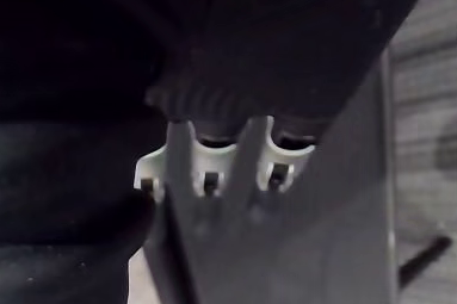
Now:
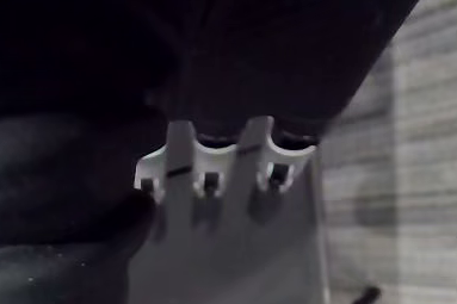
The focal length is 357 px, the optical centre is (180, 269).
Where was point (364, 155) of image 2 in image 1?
[442, 89]
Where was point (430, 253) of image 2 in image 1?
out of view
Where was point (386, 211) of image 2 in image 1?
out of view
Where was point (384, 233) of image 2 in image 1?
out of view
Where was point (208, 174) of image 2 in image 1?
on the gripper
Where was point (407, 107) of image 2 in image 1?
out of view
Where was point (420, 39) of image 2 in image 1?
out of view
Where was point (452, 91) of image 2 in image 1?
out of view
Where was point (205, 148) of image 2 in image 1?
on the gripper
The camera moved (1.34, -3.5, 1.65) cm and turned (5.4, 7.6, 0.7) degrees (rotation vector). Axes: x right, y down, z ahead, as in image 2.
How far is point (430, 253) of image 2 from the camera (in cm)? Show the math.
Match in image 1: out of view, so can't triangulate
Estimated depth ≈ 60.3 cm
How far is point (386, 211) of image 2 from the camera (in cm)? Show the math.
Match in image 1: out of view, so can't triangulate
Estimated depth ≈ 62.6 cm
